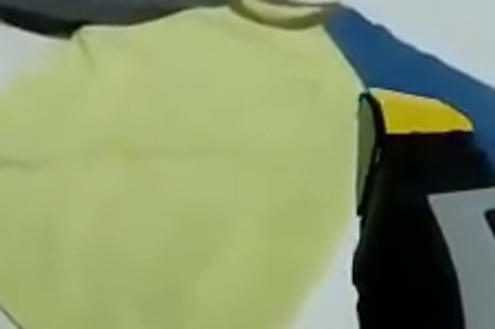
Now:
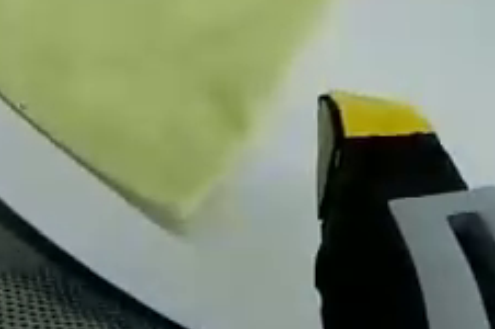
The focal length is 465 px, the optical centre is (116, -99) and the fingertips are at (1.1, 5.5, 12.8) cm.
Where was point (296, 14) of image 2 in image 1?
[278, 316]
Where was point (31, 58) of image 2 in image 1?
out of view
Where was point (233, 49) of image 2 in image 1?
out of view
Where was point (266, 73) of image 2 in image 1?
out of view
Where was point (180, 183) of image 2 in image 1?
out of view
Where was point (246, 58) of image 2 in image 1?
out of view
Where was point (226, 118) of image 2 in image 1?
out of view
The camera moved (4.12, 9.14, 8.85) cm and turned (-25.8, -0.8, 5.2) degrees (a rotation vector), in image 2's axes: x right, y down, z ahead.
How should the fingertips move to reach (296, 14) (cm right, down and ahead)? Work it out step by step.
Same point in image 1: (278, 316)
Lens distortion: too large to triangulate
Estimated depth ~ 17.1 cm
Right of the camera ~ 7.2 cm
Down from the camera ~ 4.5 cm
From the fingertips = (right, down, depth) - fingertips = (7.2, 4.5, 17.1) - (1.1, 5.5, 12.8) = (6.1, -1.0, 4.3) cm
If I closed now, would that point be between the fingertips? no
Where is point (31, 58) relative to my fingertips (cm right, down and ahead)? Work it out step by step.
Same point in image 1: out of view, so can't triangulate
Estimated depth ~ 19.0 cm
Right of the camera ~ -3.6 cm
Down from the camera ~ 6.7 cm
From the fingertips = (right, down, depth) - fingertips = (-3.6, 6.7, 19.0) - (1.1, 5.5, 12.8) = (-4.7, 1.2, 6.2) cm
If I closed now, would that point be between the fingertips? no
